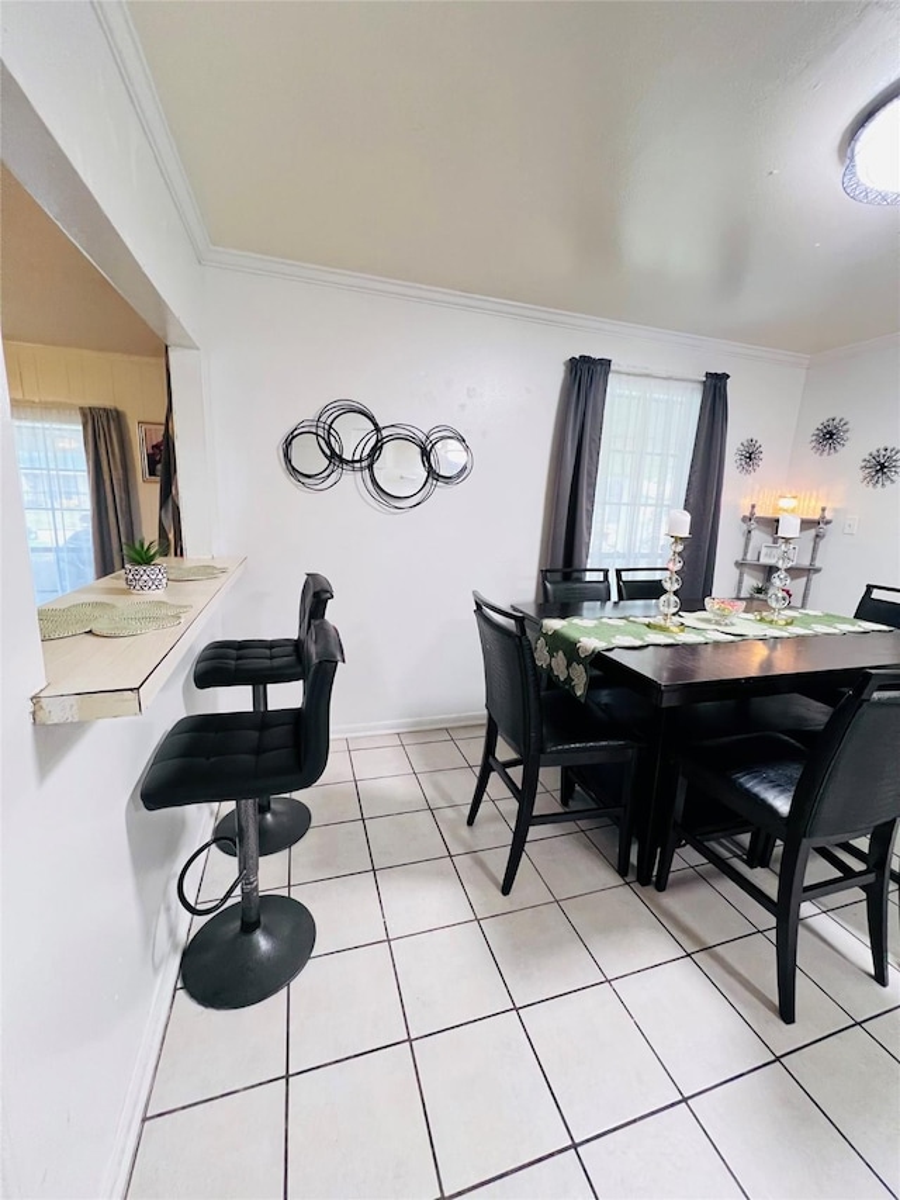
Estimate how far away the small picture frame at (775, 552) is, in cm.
360.0
